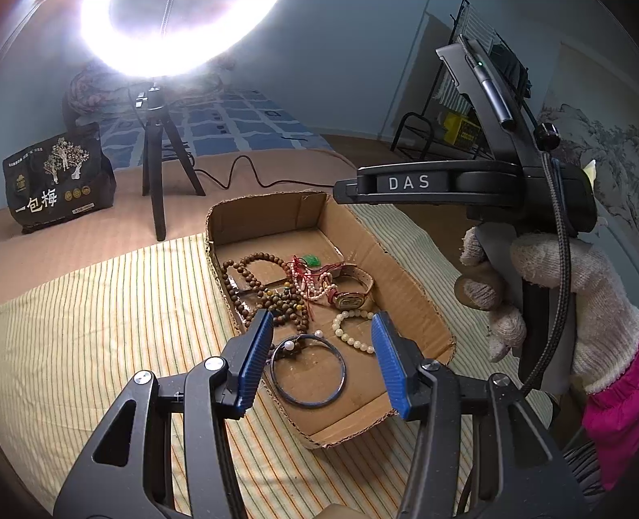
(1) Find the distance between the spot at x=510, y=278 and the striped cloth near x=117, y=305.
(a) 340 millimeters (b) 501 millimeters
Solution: a
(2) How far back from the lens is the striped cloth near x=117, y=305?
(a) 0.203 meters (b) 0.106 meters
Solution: a
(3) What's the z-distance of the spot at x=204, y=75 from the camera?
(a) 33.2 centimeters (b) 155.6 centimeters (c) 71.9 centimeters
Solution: c
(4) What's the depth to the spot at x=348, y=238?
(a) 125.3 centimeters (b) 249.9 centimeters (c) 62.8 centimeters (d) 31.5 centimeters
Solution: d
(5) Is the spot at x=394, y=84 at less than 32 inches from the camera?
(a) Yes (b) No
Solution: b
